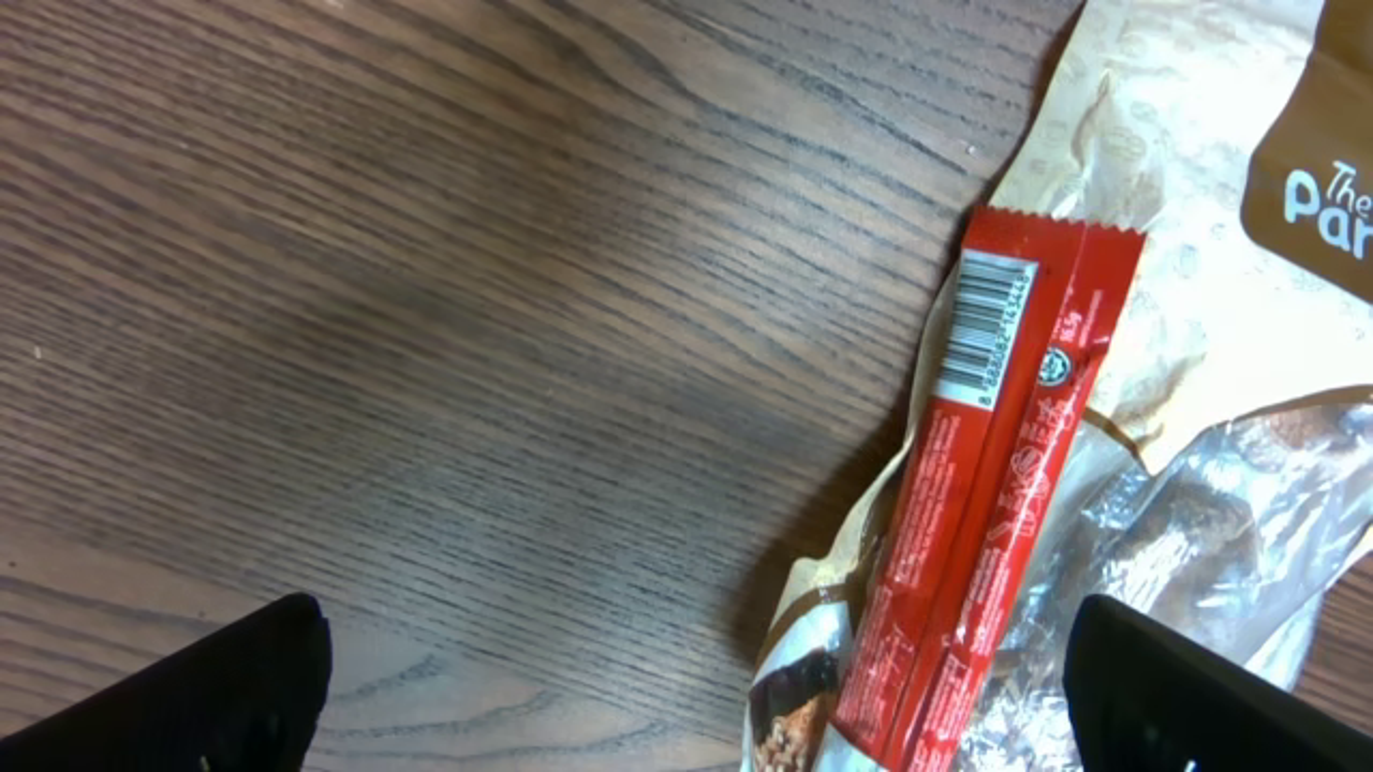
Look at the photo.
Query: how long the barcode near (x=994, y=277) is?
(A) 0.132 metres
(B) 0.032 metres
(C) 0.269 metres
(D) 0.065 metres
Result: B
